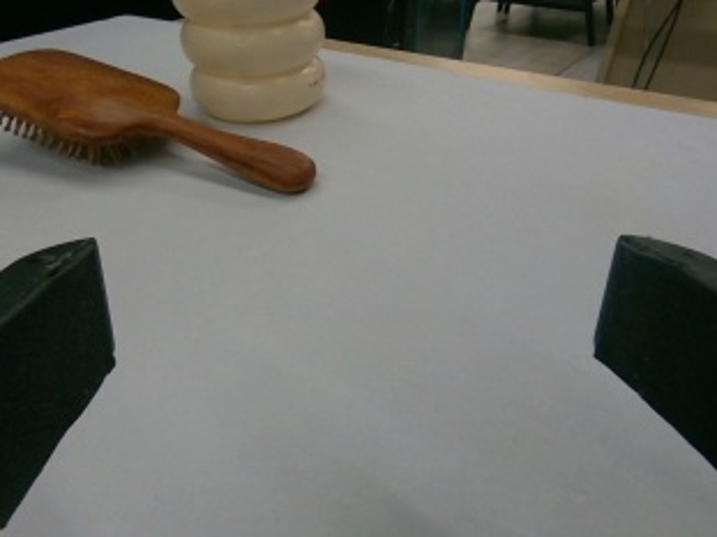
> the spot at pixel <565, 229> further from lens than the spot at pixel <462, 40>
no
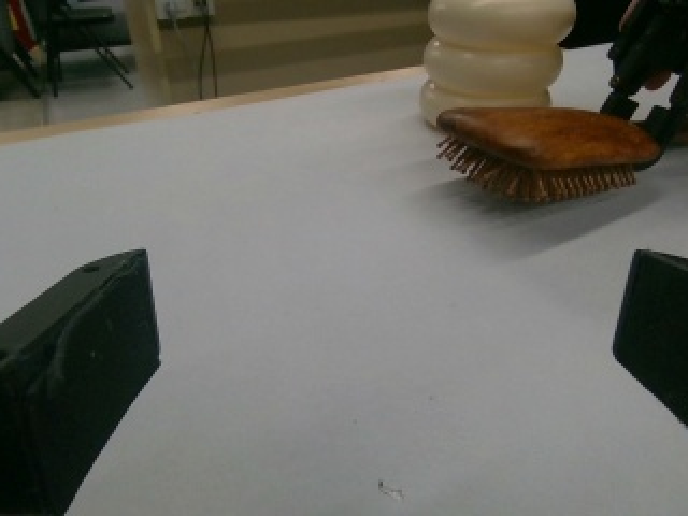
> the spot at pixel <179, 252> further from lens than the spot at pixel <450, 450>
yes
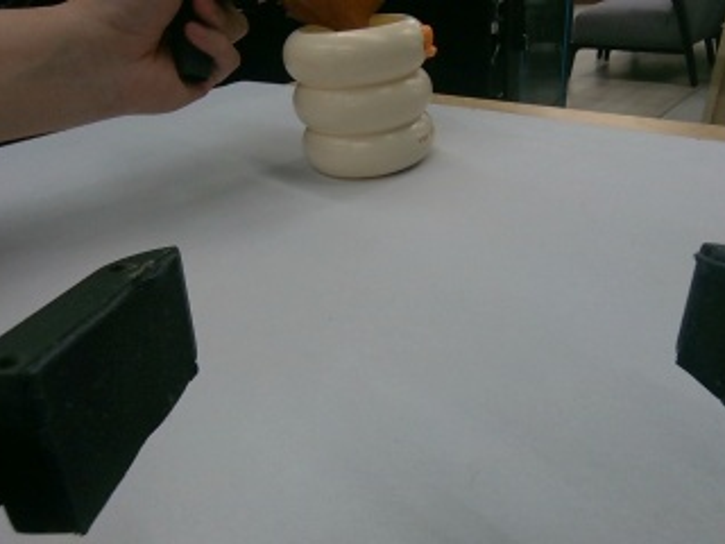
> the spot at pixel <55, 264> further from lens than the spot at pixel <533, 28>
no
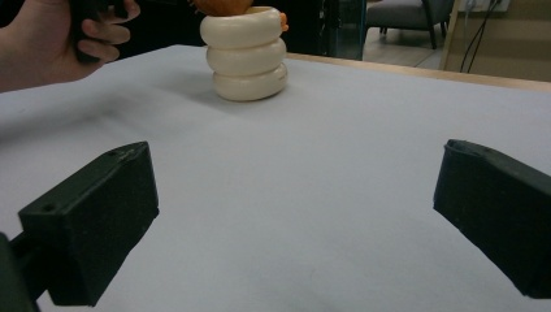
> the spot at pixel <228, 77> further from lens than the spot at pixel <402, 115>
yes
